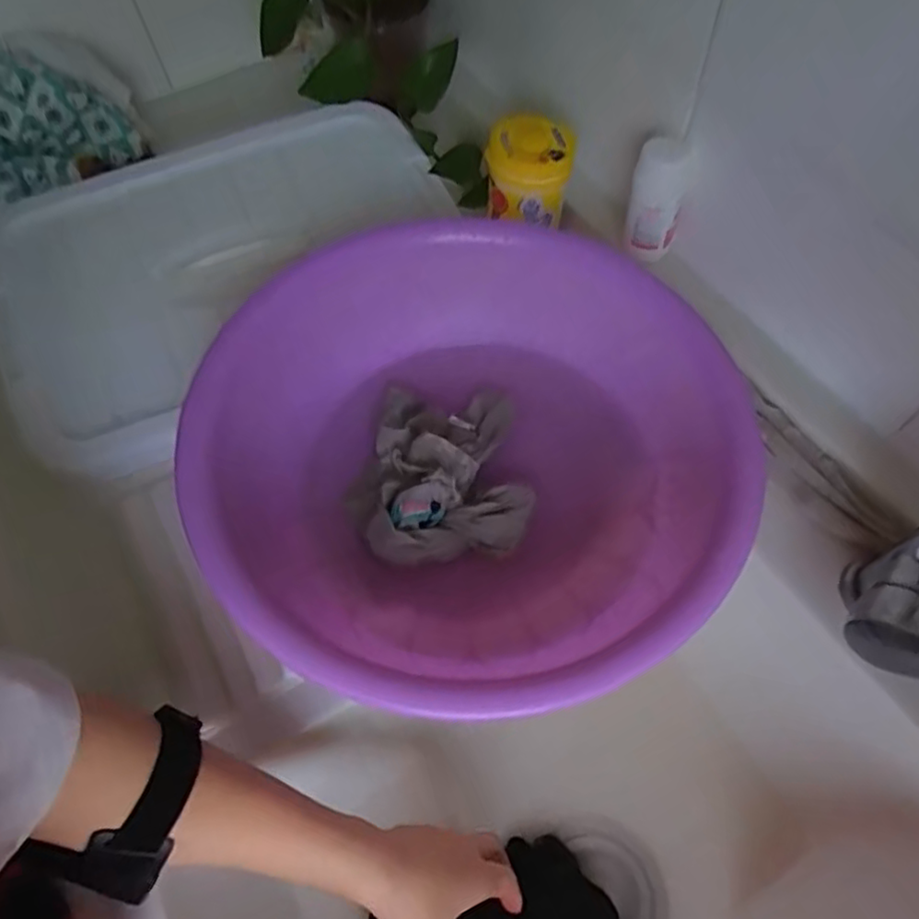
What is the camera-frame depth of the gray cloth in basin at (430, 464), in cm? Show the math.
Edges: (347, 498), (535, 498)
Actual span parallel to the image plane ≈ 13.8 cm
Span in pixels = 535 - 347 = 188 px
Focal length ≈ 670 px
Depth = focal length * actual span / span in pixels = 670 * 13.8 / 188 = 49.2 cm
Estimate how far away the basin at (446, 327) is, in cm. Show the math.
Edges: (174, 469), (764, 469)
Actual span parallel to the image plane ≈ 41.0 cm
Span in pixels = 764 - 174 = 590 px
Depth = focal length * actual span / span in pixels = 670 * 41.0 / 590 = 46.6 cm
